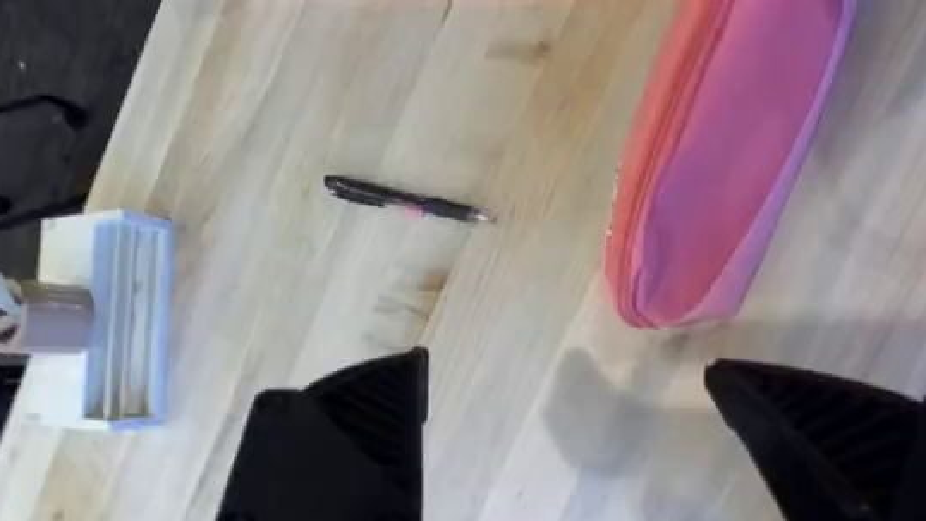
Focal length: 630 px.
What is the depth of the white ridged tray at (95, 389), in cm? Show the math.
Physical span ~ 18.1 cm
Edge pixels: (88, 429), (99, 214)
Span in pixels = sqrt((99 - 88)**2 + (429 - 214)**2) = 215 px
Depth = focal length * physical span / span in pixels = 630 * 18.1 / 215 = 53.0 cm
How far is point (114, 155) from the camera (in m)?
0.611
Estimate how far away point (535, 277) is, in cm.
40.3
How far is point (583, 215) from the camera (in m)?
0.392
